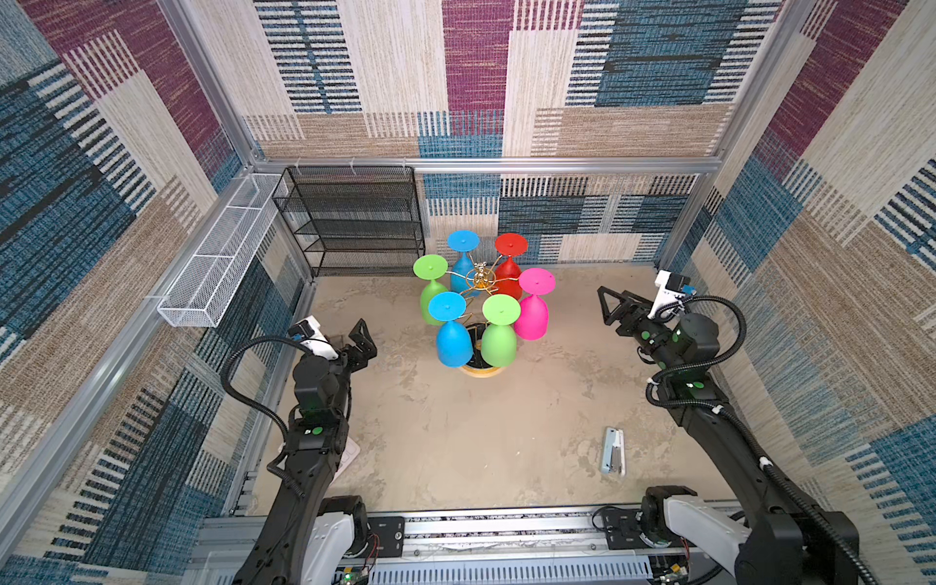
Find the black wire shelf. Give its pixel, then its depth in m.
(347, 221), 1.113 m
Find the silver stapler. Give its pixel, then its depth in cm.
(614, 444), 83.8 cm
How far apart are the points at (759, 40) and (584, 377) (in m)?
0.83
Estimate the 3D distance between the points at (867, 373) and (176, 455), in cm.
124.4
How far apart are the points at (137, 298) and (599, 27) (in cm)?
99.4
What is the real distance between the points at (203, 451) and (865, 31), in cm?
144.6
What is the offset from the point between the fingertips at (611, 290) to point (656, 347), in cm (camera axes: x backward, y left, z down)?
10.2, -4.3, 10.5
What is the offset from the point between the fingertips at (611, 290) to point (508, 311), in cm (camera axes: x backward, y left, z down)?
3.7, 21.7, 4.3
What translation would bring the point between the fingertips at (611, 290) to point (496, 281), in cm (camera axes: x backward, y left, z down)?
-3.2, 23.8, -2.2
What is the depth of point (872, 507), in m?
0.62
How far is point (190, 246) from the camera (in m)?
0.73
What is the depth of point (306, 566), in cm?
51.8
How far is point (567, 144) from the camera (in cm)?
94.3
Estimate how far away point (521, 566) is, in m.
0.72
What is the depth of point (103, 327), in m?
0.57
